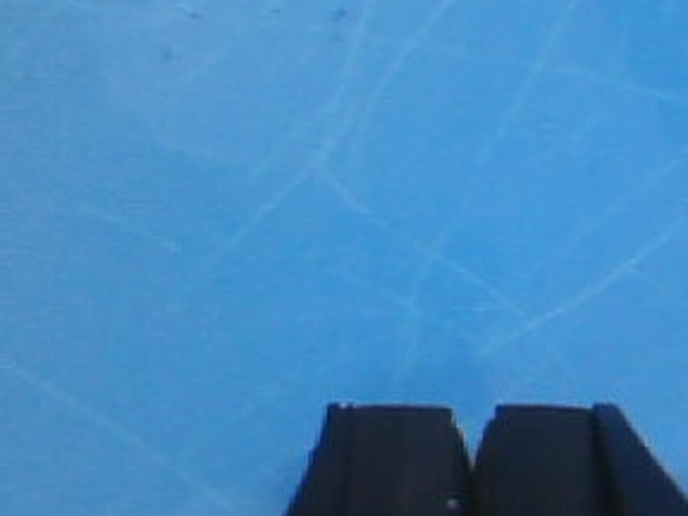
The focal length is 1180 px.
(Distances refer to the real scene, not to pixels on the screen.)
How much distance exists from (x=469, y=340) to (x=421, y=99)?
35 mm

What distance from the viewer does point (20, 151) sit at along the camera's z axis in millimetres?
164

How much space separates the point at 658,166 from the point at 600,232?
0.01m

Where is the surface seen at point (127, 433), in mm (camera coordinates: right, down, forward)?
(-31, 25, 177)

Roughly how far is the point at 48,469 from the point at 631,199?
9.3cm

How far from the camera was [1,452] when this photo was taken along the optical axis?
181mm

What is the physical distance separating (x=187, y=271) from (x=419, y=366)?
3.5cm

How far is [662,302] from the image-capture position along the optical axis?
0.539 feet

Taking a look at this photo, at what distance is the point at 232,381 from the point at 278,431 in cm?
1.0

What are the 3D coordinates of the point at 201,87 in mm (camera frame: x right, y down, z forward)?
(-19, -23, 159)

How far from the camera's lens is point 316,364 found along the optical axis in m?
0.17

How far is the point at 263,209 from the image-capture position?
163 millimetres

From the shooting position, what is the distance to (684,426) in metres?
0.17

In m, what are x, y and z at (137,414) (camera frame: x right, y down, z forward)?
(-0.029, 0.022, 0.175)

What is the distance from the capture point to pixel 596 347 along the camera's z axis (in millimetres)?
167

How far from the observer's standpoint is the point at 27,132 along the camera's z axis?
163mm

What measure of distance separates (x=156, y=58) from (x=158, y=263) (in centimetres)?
2.9

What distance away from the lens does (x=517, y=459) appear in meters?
0.10
